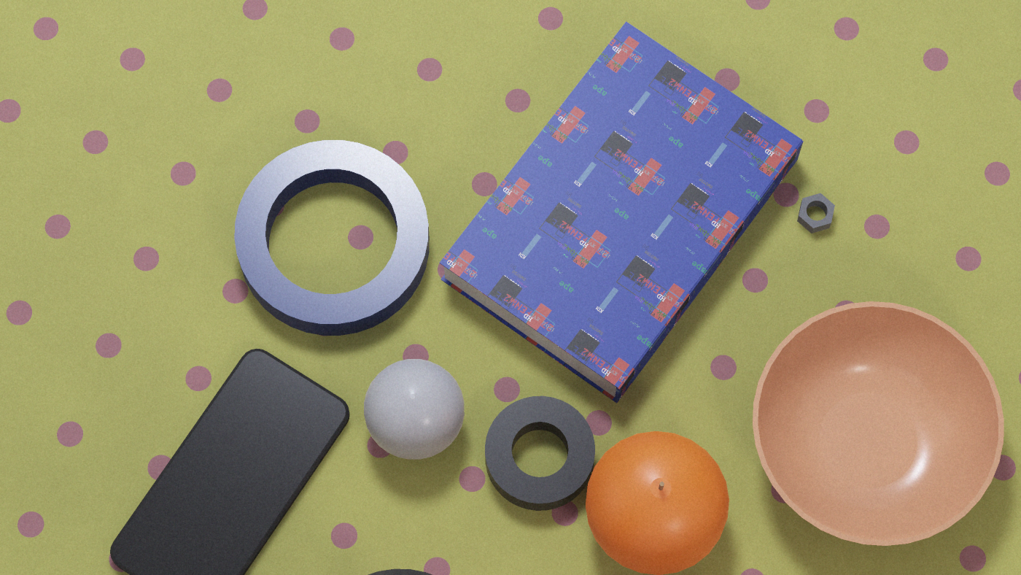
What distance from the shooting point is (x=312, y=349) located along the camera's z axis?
1.544 metres

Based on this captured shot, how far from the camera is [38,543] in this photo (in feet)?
4.954

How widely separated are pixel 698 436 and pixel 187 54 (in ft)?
1.250

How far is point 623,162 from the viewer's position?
1.543m

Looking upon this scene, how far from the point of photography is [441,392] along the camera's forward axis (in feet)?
4.865

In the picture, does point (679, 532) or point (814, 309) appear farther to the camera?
point (814, 309)

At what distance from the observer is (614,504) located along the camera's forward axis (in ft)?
4.758

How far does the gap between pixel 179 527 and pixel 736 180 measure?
0.374m

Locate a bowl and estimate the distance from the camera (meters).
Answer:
[878, 423], 1.527 meters

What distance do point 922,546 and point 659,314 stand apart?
0.198 meters

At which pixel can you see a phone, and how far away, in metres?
(233,473), 1.514 metres

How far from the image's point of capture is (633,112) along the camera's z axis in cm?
155.2

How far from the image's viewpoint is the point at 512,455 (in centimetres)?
150.6

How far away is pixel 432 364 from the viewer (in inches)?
58.96

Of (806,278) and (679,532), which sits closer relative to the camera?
(679,532)

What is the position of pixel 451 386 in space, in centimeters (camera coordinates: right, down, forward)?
(-3.3, 5.5, 149.0)

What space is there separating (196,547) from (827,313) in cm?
37.8

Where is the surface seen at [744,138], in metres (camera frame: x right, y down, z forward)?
(0.135, -0.086, 1.547)
